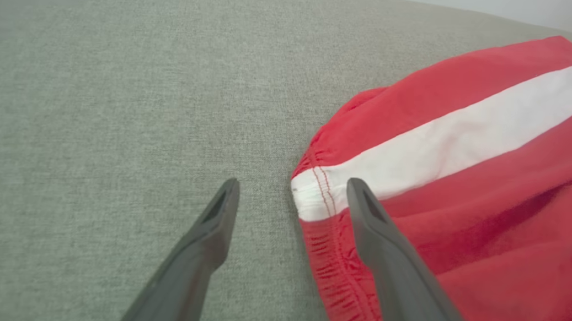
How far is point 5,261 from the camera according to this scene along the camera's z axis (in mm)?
107

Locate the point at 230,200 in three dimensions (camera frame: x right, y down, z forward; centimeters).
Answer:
(-2.0, 1.4, 9.4)

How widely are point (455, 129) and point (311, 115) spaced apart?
87 millimetres

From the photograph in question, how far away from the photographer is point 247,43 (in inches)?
8.00

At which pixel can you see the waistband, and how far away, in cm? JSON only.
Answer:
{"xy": [317, 189], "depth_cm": 12.3}

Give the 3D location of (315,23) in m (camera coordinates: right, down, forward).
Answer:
(0.026, -0.119, 0.237)

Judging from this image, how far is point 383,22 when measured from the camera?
0.262m

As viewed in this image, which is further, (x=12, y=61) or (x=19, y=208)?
(x=12, y=61)

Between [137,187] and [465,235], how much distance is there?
0.527 feet

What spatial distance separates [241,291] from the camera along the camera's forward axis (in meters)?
0.115

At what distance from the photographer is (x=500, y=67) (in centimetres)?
18.0

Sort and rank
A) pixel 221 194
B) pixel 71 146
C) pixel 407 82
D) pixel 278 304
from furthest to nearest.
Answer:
pixel 407 82 → pixel 71 146 → pixel 278 304 → pixel 221 194

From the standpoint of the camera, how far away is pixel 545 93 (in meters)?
0.170

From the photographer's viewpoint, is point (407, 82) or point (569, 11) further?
point (569, 11)

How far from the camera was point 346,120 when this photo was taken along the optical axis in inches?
5.72

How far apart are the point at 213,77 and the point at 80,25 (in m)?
0.109

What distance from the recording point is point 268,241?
12.7 cm

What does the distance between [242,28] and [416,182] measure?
0.171 meters
